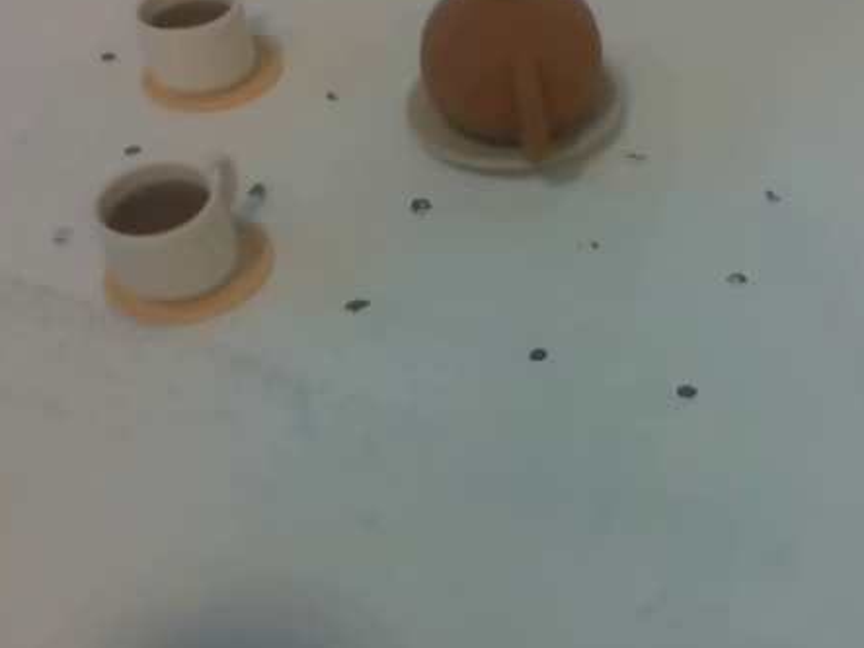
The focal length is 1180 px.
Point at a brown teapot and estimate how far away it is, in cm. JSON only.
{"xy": [510, 41], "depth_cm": 53.9}
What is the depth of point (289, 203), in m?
0.555
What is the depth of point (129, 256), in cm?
50.4
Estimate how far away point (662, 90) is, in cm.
60.2
